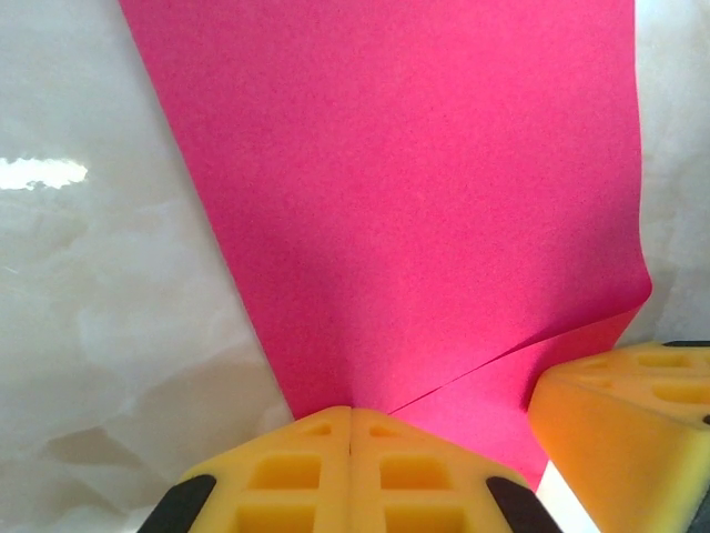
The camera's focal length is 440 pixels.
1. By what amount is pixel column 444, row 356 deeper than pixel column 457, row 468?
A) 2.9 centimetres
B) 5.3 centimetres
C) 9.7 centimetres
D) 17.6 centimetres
A
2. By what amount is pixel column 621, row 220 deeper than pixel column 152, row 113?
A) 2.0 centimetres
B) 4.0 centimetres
B
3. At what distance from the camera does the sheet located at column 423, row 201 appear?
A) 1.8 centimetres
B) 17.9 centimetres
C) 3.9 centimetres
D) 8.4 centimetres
D
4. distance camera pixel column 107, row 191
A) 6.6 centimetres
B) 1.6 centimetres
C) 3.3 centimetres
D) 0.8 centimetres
A
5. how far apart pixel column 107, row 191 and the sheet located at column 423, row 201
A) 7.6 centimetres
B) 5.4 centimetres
B
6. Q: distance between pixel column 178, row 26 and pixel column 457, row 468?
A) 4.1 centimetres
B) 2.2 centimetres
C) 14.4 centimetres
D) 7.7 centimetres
D
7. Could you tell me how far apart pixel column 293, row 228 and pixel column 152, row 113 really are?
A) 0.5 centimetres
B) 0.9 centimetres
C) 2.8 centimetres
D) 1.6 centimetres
C
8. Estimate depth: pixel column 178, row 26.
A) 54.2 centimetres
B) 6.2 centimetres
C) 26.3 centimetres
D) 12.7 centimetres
B
